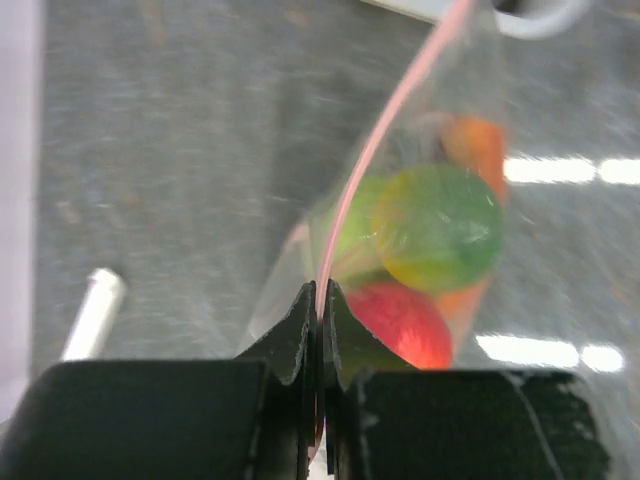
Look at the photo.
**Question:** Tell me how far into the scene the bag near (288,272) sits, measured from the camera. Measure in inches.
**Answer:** 16.9 in

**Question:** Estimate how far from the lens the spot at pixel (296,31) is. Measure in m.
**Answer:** 0.419 m

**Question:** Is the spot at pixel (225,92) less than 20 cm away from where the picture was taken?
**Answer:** nope

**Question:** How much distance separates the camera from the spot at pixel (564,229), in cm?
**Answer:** 37.2 cm

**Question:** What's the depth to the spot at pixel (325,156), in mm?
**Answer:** 417 mm

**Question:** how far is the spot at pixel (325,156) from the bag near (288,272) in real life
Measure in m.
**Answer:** 0.131 m

